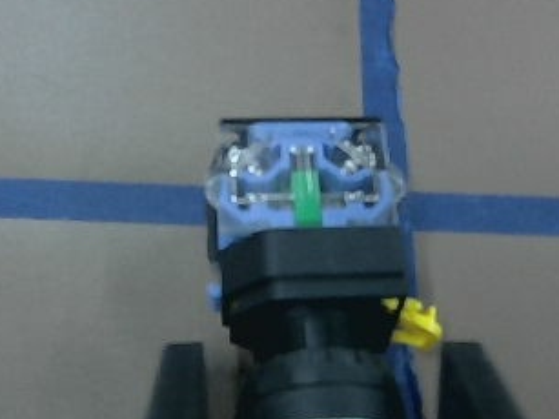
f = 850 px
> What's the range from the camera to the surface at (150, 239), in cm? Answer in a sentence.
The surface at (150, 239) is at a depth of 18.2 cm.
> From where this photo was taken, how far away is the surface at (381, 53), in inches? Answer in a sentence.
The surface at (381, 53) is at a depth of 8.3 in.
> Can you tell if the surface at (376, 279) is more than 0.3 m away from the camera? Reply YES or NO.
NO.
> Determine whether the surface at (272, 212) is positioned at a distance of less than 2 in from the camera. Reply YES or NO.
NO.
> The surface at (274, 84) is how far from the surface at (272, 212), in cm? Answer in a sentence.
The real-world distance between the surface at (272, 212) and the surface at (274, 84) is approximately 5.7 cm.
